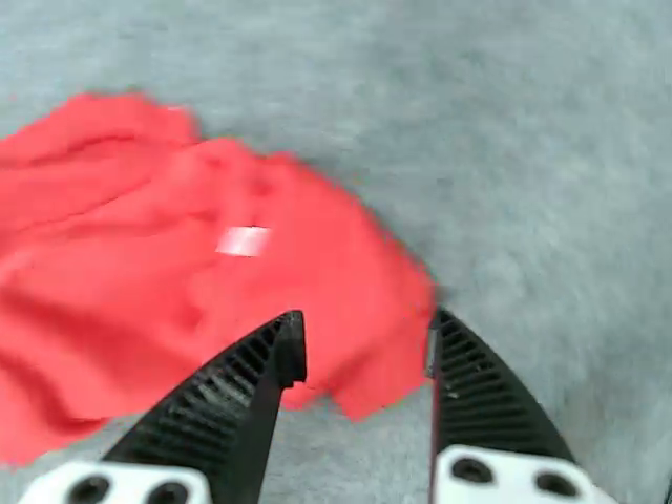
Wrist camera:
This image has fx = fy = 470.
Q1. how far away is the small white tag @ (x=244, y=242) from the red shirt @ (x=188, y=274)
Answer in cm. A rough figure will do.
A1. ~4 cm

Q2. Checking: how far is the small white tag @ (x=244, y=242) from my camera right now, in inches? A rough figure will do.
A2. ~10 in

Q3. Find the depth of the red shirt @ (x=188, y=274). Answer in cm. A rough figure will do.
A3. ~26 cm

